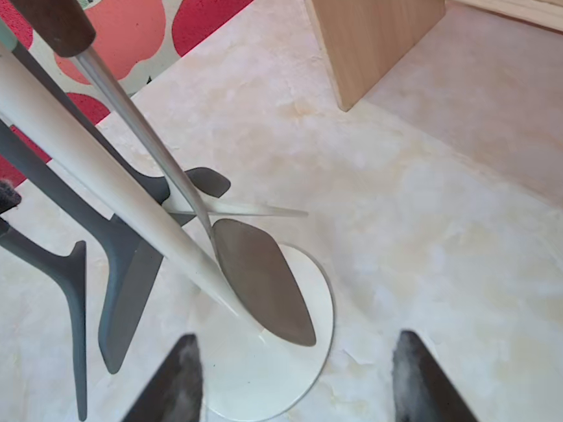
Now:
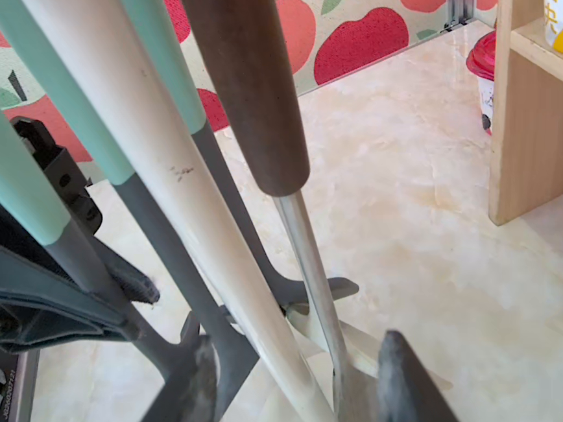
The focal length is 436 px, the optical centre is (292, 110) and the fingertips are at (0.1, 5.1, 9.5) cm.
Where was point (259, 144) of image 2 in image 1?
[37, 12]
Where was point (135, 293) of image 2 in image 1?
out of view
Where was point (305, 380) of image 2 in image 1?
[188, 246]
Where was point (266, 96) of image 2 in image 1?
out of view
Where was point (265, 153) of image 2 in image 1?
[46, 18]
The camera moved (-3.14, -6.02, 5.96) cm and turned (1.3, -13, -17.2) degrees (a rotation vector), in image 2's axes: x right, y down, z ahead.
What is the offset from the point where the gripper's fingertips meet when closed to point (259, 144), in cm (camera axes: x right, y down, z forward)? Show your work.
In image 1: (37, 12)
Lens distortion: small
Corrected for the turn = (37, 12) rotated by (-1.3, 13, 17.2) degrees = (190, -20)
Disparity in y = -20 − 144 = -164 px
Pixels from centre = -20 − 110 = -130 px
Depth = (focal length × move down − pixels from centre × move ahead) ÷ disparity = (436 × (-6.02) − (-130) × 5.96) ÷ (-164) = (-2624.72 − (-774.8)) ÷ (-164) = -1849.92 ÷ (-164) = 11.3 cm
Right of the camera = (x − centre x) × depth ÷ focal length = (259 − 292) × 11.3 ÷ 436 = -0.9 cm
Down from the camera = (y − centre y) × depth ÷ focal length = (144 − 110) × 11.3 ÷ 436 = 0.9 cm
Offset = (right, down, depth) − fingertips = (-0.9, 0.9, 11.3) − (0.1, 5.1, 9.5) = (-1.0, -4.2, 1.8) cm
Between the fingers? no
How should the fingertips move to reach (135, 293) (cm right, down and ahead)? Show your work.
In image 1: out of view, so can't triangulate
Depth ≈ 17.8 cm
Right of the camera ≈ -6.4 cm
Down from the camera ≈ 7.0 cm
Offset = (right, down, depth) − fingertips = (-6.4, 7.0, 17.8) − (0.1, 5.1, 9.5) = (-6.5, 1.9, 8.3) cm
Between the fingers? no
